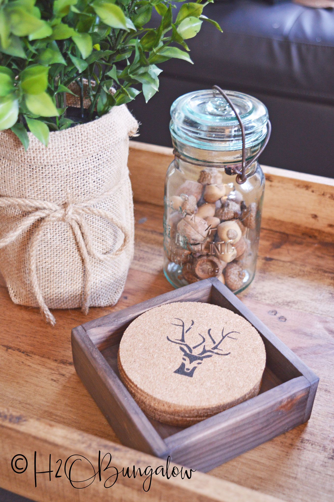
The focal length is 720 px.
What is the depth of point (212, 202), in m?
0.589
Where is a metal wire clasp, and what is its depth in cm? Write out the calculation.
Position in the image: (243, 165)
Edge pixels: (216, 85), (245, 180)
Size in the image = sqrt((245 - 216)^2 + (180 - 85)^2) = 99 px
Real size: about 7.8 cm
Distance = focal length * real size / size in the image = 720 * 7.8 / 99 = 56.7 cm
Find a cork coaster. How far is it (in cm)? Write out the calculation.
Position in the image: (190, 361)
Edge pixels: (118, 366), (265, 357)
Size in the image = sqrt((265 - 118)^2 + (366 - 357)^2) = 147 px
Real size: about 10.3 cm
Distance = focal length * real size / size in the image = 720 * 10.3 / 147 = 50.4 cm
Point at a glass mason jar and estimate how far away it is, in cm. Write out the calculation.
Position in the image: (213, 189)
Edge pixels: (209, 276), (219, 94)
Size in the image = sqrt((219 - 209)^2 + (276 - 94)^2) = 182 px
Real size: about 15.1 cm
Distance = focal length * real size / size in the image = 720 * 15.1 / 182 = 59.7 cm
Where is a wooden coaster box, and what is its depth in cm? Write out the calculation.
Position in the image: (212, 430)
Edge pixels: (73, 360), (310, 413)
Size in the image = sqrt((310 - 73)^2 + (413 - 360)^2) = 243 px
Real size: about 16.5 cm
Distance = focal length * real size / size in the image = 720 * 16.5 / 243 = 48.9 cm
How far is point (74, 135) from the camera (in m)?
0.516
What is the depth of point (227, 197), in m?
0.592
